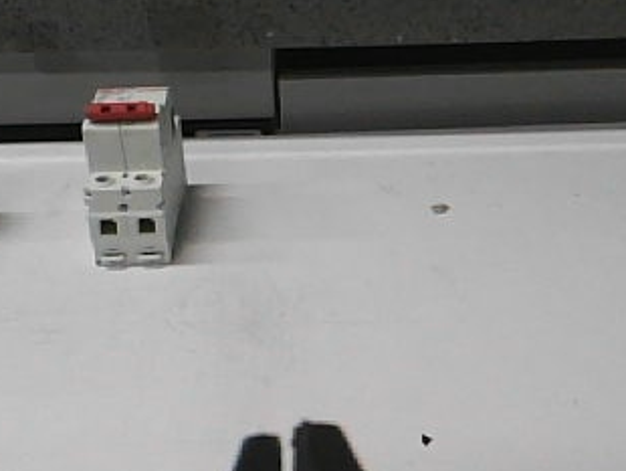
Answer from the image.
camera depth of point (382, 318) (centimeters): 41.8
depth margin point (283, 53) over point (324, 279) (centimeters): 12.8
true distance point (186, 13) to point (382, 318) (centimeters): 21.0
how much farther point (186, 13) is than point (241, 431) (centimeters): 16.3
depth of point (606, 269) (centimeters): 44.6
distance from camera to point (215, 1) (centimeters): 52.1
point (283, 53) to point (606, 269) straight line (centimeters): 22.9
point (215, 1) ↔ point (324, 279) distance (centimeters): 17.2
